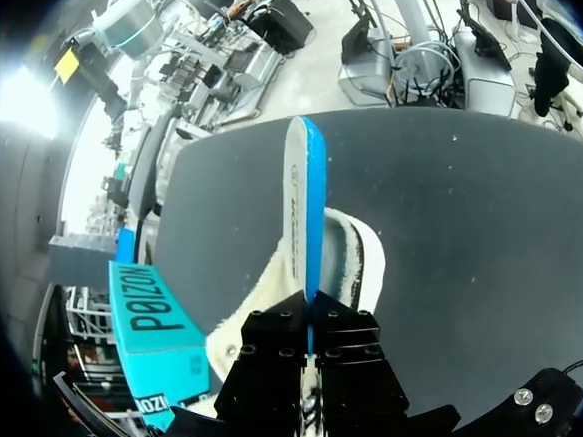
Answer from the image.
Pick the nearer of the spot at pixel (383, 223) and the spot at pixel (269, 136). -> The spot at pixel (383, 223).
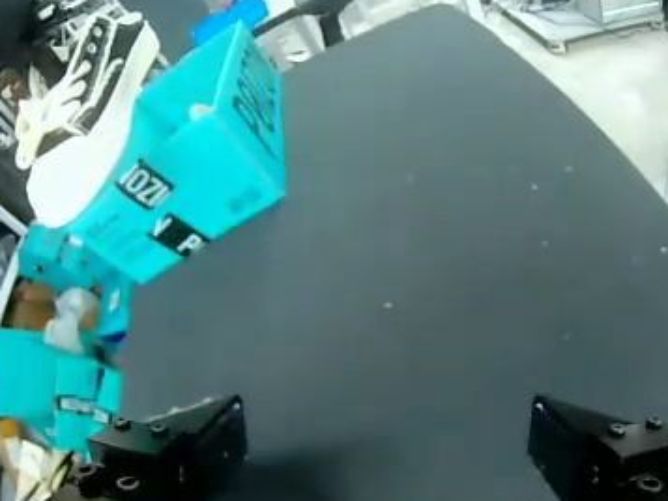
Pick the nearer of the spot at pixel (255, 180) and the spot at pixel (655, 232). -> The spot at pixel (655, 232).
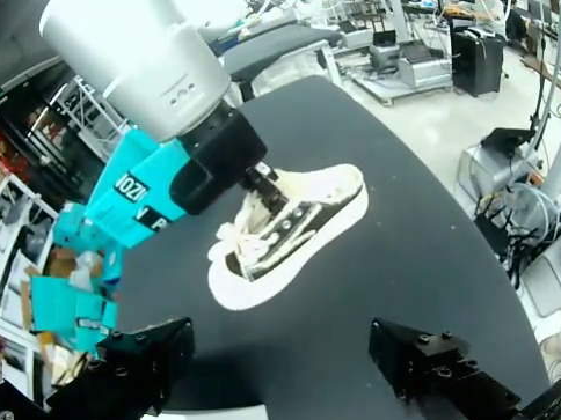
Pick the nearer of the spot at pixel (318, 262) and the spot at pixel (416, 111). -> The spot at pixel (318, 262).
